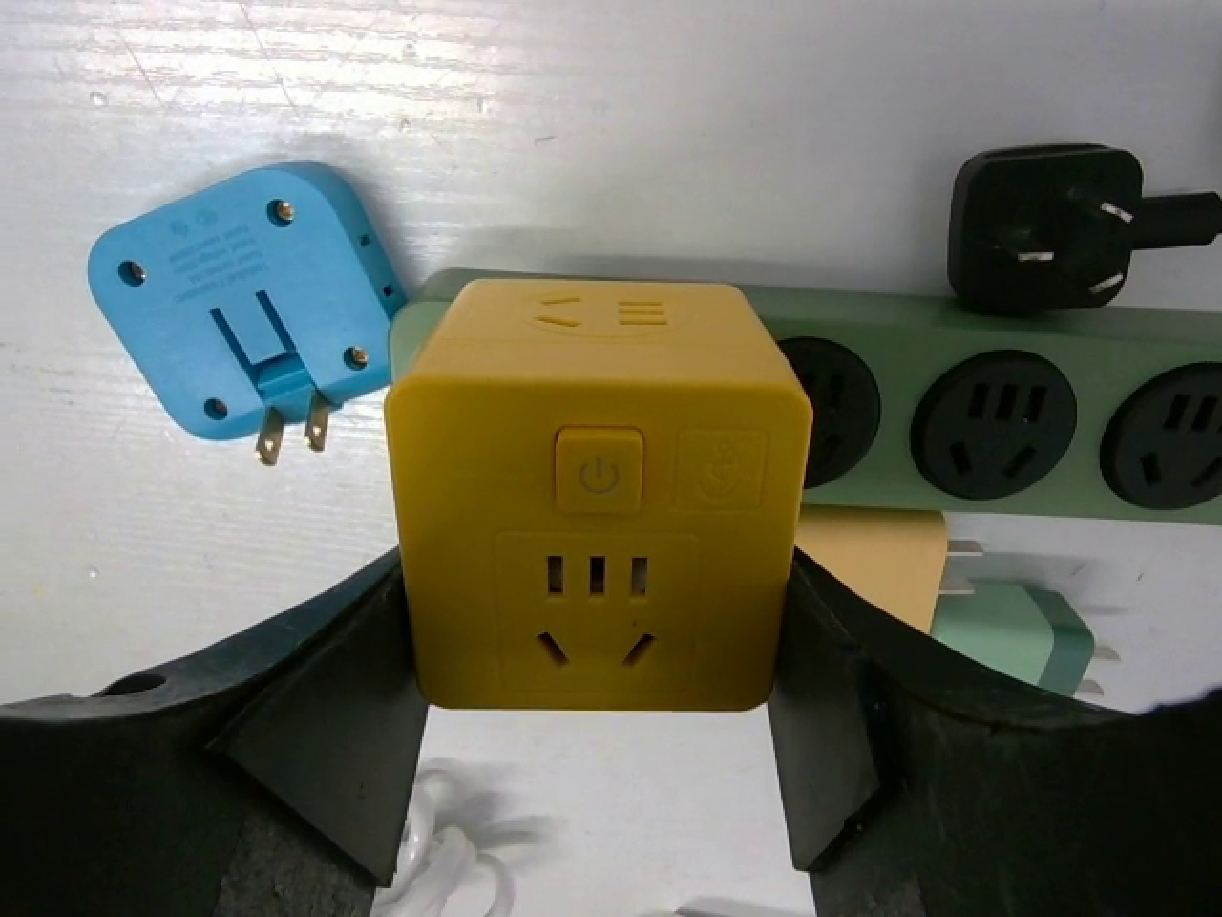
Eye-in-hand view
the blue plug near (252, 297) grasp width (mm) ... 67
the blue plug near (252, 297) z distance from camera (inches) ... 6.8
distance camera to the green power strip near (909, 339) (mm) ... 164
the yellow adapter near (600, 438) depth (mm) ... 100
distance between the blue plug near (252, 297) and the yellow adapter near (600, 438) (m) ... 0.116
